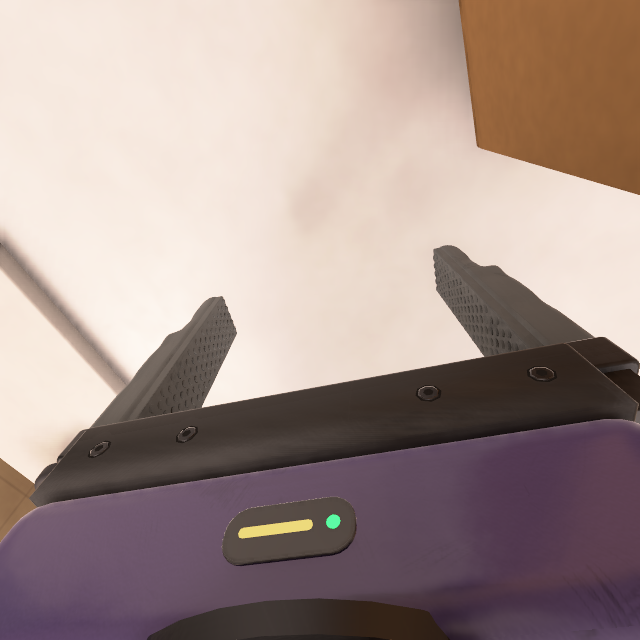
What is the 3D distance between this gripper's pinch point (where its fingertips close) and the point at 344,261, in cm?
6.0

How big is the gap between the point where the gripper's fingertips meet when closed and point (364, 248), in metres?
0.063

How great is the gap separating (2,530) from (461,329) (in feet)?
5.872

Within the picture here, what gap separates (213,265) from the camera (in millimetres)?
241

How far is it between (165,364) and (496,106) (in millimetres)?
155

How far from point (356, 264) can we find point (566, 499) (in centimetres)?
20.5

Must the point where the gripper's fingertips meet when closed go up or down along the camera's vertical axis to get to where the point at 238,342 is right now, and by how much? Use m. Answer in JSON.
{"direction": "down", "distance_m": 0.032}

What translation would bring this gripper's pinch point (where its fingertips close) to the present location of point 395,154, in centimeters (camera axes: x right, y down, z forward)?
(3.9, -8.2, 1.7)

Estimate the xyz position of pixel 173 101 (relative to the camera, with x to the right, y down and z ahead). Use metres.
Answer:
(-0.080, -0.119, 0.190)

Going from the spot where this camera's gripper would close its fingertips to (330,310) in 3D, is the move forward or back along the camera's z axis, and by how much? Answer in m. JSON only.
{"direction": "forward", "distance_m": 0.073}

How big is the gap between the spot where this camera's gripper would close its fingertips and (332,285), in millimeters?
63

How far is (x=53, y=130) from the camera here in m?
0.198

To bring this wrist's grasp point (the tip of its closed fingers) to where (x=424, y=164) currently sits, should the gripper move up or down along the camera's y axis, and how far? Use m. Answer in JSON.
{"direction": "up", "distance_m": 0.077}

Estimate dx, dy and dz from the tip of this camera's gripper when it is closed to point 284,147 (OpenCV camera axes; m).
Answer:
(-0.025, -0.086, 0.016)

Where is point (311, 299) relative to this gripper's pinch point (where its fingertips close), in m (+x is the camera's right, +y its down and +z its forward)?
(-0.011, -0.001, 0.069)

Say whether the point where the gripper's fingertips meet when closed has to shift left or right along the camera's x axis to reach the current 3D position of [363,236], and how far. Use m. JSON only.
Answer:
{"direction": "right", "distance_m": 0.024}

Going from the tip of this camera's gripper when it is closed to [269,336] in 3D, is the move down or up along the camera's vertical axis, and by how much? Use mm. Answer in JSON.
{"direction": "down", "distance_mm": 27}

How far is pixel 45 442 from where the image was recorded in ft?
1.049

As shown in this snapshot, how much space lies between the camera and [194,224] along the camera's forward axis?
0.741ft

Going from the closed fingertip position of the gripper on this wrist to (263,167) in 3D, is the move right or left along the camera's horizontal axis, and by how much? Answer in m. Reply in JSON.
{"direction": "left", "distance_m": 0.038}
